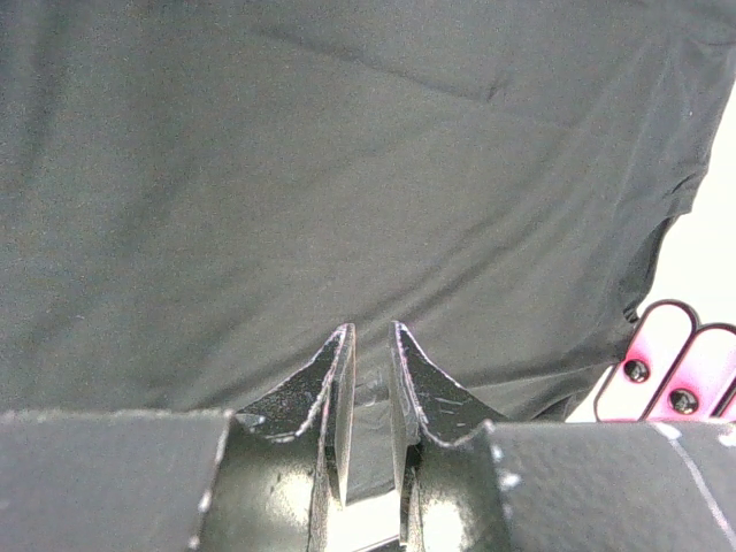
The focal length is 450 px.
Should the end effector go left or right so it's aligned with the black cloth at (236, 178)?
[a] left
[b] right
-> a
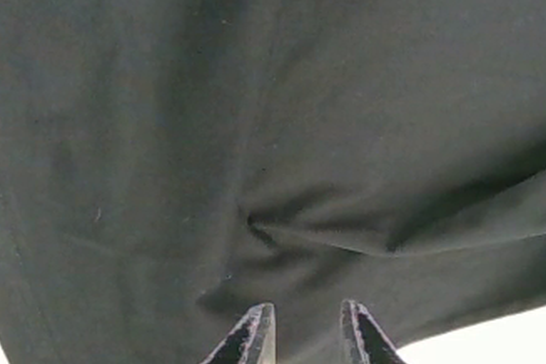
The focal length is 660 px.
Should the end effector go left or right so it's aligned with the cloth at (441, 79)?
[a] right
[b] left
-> a
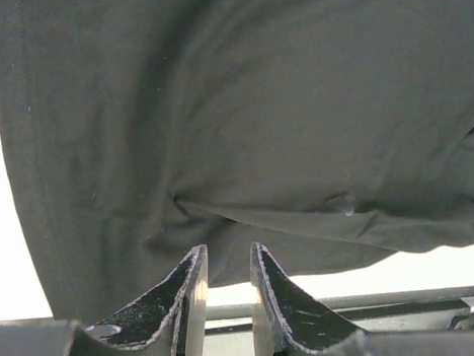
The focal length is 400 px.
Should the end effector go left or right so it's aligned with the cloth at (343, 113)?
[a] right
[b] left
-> a
